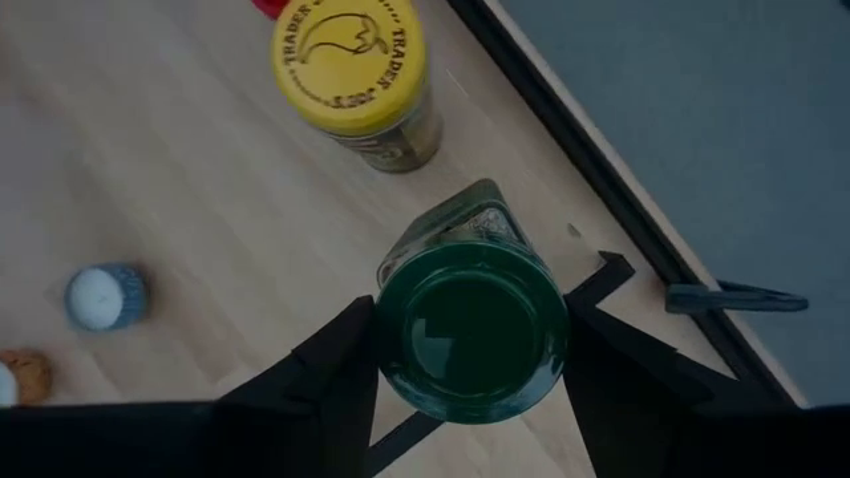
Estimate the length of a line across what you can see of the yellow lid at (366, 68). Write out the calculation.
True size ~ 4.7 cm
Endpoints: (274, 68), (425, 68)
Size in pixels = 425 - 274 = 151 px
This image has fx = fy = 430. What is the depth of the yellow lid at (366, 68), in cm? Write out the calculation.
Depth = focal length * true size / size in pixels = 430 * 4.7 / 151 = 13.4 cm
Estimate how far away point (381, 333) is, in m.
0.093
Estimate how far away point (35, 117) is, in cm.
41.9
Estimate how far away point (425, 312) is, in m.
0.091
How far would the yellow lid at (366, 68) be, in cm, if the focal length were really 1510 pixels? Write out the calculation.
Depth = focal length * true size / size in pixels = 1510 * 4.7 / 151 = 47.0 cm
